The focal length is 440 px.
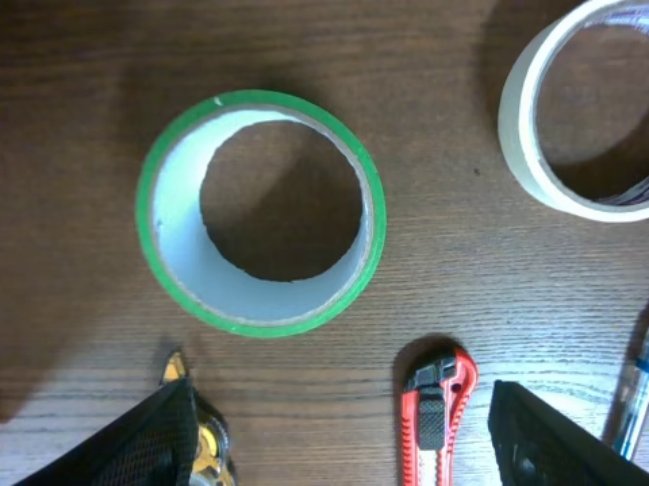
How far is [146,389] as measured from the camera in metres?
0.230

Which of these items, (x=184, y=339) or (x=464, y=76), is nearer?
(x=464, y=76)

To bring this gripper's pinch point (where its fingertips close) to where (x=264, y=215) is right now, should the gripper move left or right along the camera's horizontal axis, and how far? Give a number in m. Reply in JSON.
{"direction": "left", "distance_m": 0.032}

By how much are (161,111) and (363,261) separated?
0.384 ft

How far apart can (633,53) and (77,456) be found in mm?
238

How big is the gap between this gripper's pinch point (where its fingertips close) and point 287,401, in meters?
0.144

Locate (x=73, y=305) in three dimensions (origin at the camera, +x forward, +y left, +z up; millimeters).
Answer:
(223, 124, -31)

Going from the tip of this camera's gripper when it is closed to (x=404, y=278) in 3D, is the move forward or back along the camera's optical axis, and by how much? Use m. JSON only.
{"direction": "forward", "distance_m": 0.116}

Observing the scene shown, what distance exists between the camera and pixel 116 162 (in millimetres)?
206

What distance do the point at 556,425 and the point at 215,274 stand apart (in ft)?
0.492

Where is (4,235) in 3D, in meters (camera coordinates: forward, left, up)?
(0.216, 0.153, 0.004)

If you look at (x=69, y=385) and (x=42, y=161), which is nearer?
(x=42, y=161)

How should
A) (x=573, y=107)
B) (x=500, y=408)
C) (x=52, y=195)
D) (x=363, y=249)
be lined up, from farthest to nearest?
(x=52, y=195) > (x=573, y=107) > (x=363, y=249) > (x=500, y=408)

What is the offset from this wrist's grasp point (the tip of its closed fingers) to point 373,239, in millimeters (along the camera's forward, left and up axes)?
(62, -13, 36)

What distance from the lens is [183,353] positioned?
225 mm

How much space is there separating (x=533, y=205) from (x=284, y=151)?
0.119 meters

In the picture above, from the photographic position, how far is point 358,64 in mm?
192

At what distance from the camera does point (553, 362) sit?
21.7 cm

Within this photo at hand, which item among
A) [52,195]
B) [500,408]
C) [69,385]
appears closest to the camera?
[500,408]

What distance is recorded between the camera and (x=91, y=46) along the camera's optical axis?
0.196 meters

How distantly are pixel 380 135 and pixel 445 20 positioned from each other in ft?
0.183

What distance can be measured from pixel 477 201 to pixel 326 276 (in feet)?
0.259

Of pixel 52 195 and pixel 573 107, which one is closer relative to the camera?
pixel 573 107

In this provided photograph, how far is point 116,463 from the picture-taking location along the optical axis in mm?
65

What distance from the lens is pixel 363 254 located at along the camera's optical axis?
0.519 ft

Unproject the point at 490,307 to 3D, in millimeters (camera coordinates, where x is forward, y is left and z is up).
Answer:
(212, -82, -32)

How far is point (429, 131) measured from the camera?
19.6 cm
